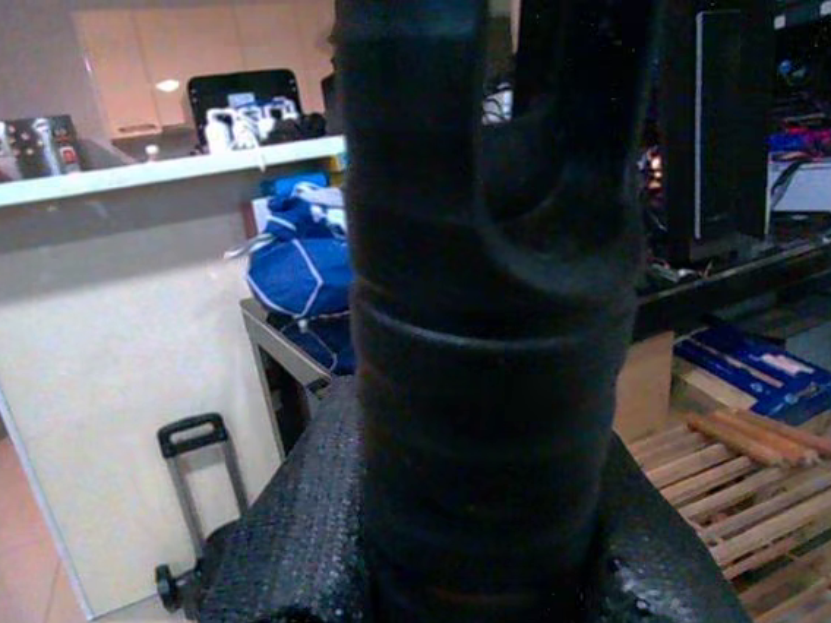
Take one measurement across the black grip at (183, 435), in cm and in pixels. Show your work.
Physical span ≈ 15.0 cm
Edges: (160, 443), (224, 423)
Span in the image = √((224 − 160)² + (443 − 423)²) = 67 px
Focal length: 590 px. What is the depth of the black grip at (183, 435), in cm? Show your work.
Depth = focal length × physical span / span in the image = 590 × 15.0 / 67 = 132.1 cm
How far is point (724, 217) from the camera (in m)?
1.02
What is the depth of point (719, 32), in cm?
93.2
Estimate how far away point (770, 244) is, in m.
1.13
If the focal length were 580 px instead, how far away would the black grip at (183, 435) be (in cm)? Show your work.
Depth = focal length × physical span / span in the image = 580 × 15.0 / 67 = 129.9 cm
